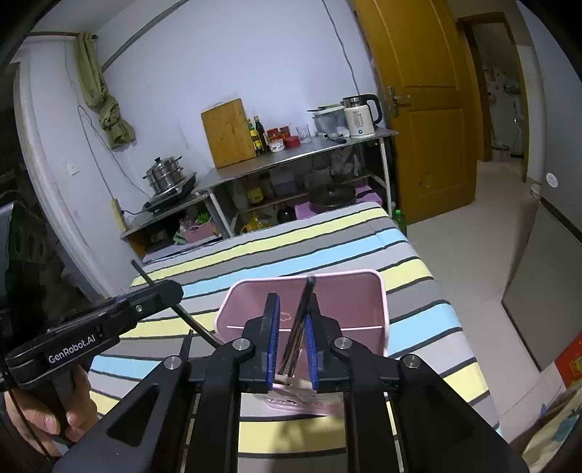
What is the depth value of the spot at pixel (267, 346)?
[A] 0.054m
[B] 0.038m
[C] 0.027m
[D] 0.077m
D
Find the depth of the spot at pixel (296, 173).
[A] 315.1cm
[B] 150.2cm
B
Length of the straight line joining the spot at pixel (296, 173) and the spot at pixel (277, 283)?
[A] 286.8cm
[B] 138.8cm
B
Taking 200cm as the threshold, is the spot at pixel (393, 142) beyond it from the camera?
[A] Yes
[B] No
B
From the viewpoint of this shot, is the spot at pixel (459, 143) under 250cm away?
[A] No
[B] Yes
B
